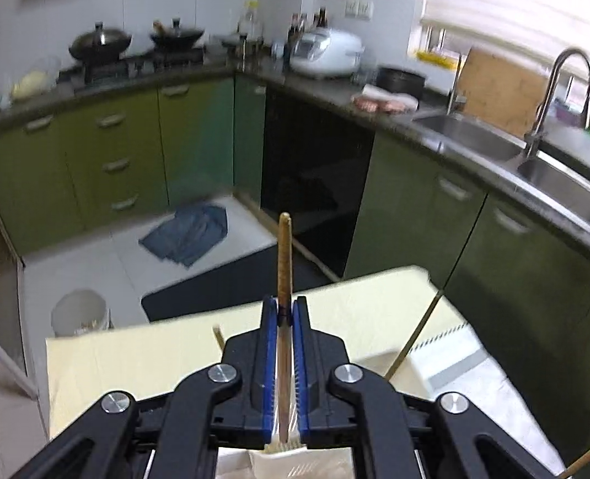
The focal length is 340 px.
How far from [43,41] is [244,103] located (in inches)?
47.22

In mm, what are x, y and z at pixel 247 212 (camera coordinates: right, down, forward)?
(-271, -155, 1920)

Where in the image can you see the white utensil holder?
(291, 467)

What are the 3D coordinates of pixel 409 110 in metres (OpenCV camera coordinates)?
(0.403, -0.444, 1.073)

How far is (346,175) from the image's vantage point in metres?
1.185

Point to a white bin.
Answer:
(79, 313)

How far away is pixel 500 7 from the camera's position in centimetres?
95.2

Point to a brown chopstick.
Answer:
(283,249)

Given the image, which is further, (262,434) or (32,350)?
(32,350)

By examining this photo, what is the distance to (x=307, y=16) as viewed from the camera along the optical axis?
163.3 cm

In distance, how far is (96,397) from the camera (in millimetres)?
342

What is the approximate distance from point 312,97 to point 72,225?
4.230 feet

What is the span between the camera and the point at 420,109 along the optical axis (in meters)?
1.129

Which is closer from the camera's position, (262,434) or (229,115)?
(262,434)

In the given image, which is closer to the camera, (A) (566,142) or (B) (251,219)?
(A) (566,142)

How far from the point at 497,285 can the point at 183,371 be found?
82.6 centimetres

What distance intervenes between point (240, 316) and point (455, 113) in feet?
3.839

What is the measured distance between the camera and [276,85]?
129.8 centimetres

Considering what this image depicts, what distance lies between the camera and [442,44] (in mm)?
1242

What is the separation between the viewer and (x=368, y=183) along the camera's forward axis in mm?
1112

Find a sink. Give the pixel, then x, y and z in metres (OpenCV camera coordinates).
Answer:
(562,188), at (0.801, -0.141, 0.775)
